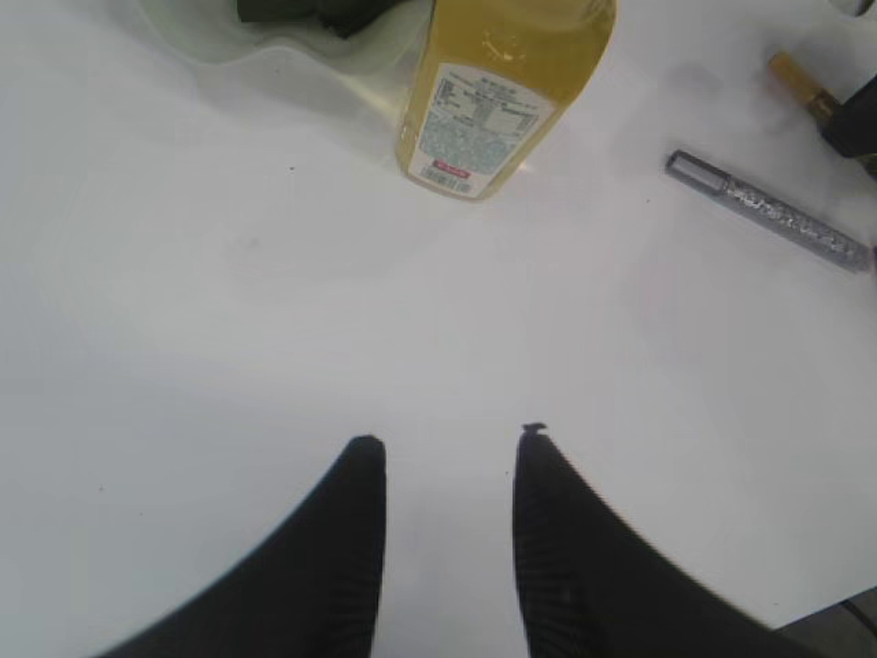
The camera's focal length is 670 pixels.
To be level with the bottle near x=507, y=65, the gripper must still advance 13.4 centimeters.
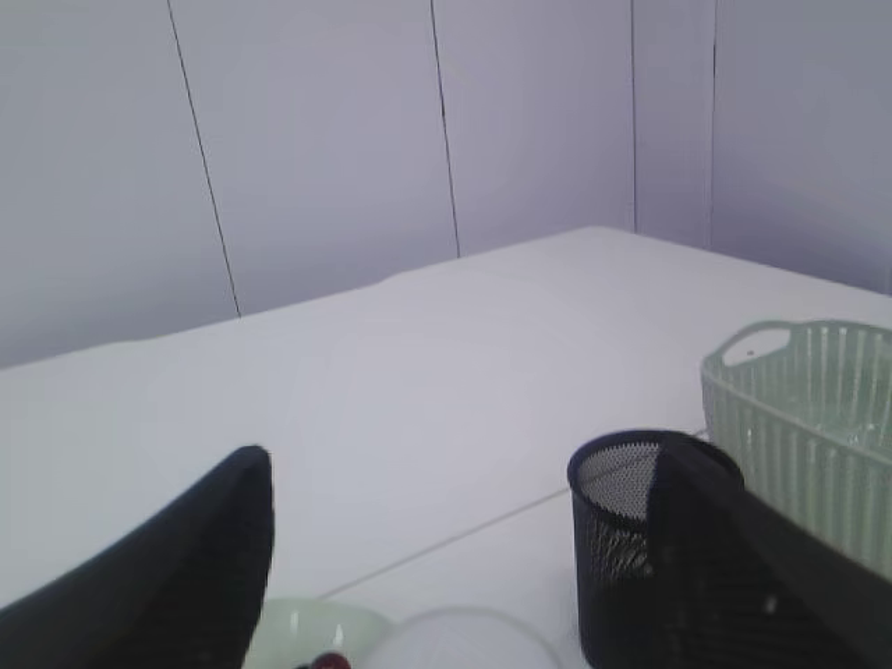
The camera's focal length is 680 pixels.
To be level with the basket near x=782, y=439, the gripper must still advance 23.8 centimeters.
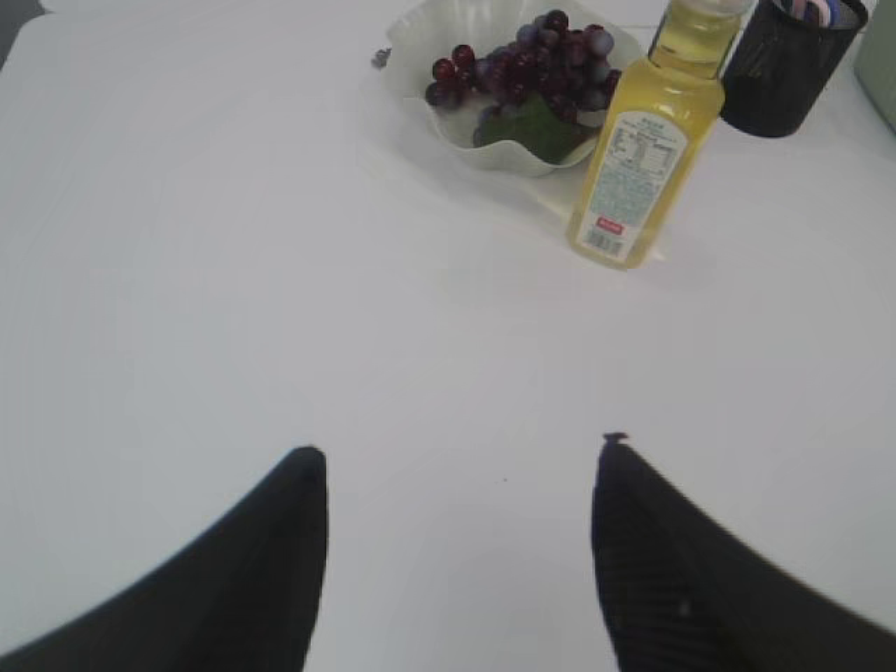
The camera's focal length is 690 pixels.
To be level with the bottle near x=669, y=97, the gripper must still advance 30.0 centimeters.
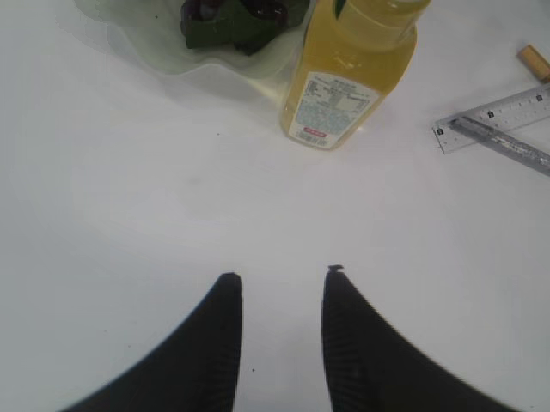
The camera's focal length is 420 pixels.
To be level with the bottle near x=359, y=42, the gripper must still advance 12.6 centimeters.
